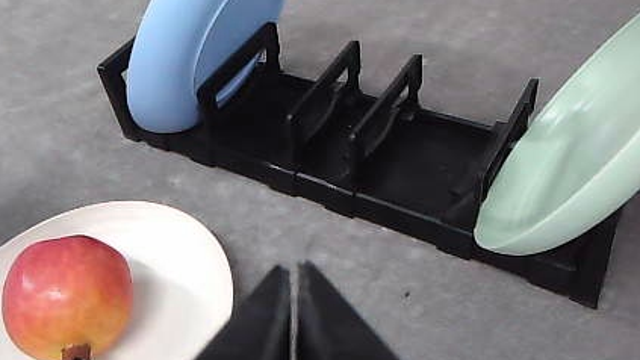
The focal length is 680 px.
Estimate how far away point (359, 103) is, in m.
0.579
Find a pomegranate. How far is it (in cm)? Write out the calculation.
Position in the image: (68, 292)
Edges: (8, 277), (125, 321)
Apparent size = √((125 − 8)² + (321 − 277)²) = 125 px
Physical size ≈ 7.7 cm
Depth = focal length × physical size / apparent size = 680 × 7.7 / 125 = 41.9 cm
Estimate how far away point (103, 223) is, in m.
0.513
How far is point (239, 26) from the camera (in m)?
0.532
